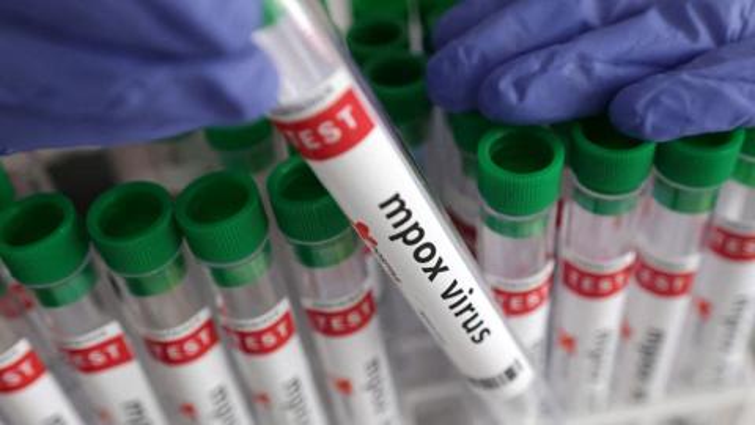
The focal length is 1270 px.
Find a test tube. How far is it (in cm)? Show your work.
Pixel: (596, 260)
Edge pixels: (578, 411), (609, 125)
Apparent size = √((609 − 578)² + (411 − 125)²) = 288 px
Actual size ≈ 5.1 cm
Depth = focal length × actual size ÷ apparent size = 1270 × 5.1 ÷ 288 = 22.5 cm
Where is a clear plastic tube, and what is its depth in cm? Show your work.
Pixel: (661, 288)
Edge pixels: (636, 402), (683, 186)
Apparent size = √((683 − 636)² + (402 − 186)²) = 221 px
Actual size ≈ 4.1 cm
Depth = focal length × actual size ÷ apparent size = 1270 × 4.1 ÷ 221 = 23.6 cm
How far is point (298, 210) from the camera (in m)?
0.207
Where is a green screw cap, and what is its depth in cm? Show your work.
Pixel: (222, 218)
Edge pixels: (200, 178), (244, 257)
Apparent size = √((244 − 200)² + (257 − 178)²) = 90 px
Actual size ≈ 1.5 cm
Depth = focal length × actual size ÷ apparent size = 1270 × 1.5 ÷ 90 = 21.2 cm
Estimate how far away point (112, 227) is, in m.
0.211
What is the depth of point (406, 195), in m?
0.192
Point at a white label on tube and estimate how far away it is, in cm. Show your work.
Pixel: (405, 230)
Edge pixels: (313, 92), (518, 394)
Apparent size = √((518 − 313)² + (394 − 92)²) = 365 px
Actual size ≈ 5.6 cm
Depth = focal length × actual size ÷ apparent size = 1270 × 5.6 ÷ 365 = 19.5 cm
